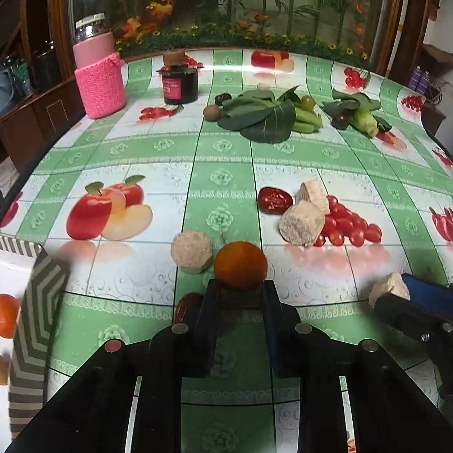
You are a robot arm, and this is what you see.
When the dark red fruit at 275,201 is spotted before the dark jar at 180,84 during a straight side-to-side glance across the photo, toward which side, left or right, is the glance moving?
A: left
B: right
A

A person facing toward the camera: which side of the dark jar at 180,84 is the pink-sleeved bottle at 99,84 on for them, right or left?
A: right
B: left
A

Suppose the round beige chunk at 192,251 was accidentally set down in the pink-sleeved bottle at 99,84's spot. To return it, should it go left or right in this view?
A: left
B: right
B

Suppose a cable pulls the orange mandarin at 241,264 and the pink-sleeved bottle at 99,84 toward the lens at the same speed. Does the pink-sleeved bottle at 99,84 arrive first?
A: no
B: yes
A

